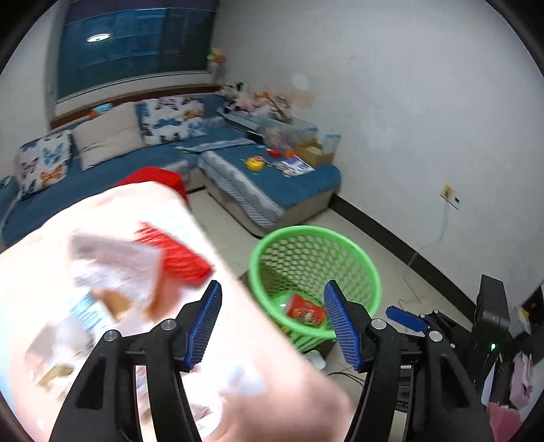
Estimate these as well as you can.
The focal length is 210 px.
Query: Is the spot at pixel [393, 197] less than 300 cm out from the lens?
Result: Yes
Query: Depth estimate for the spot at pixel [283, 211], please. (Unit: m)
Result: 1.111 m
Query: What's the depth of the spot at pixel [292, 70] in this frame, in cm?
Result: 140.4 cm
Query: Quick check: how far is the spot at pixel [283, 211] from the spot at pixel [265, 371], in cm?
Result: 94.3 cm
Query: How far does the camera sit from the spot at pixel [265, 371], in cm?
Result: 21.3 cm
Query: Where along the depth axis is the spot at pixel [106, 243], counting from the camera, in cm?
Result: 17.5 cm
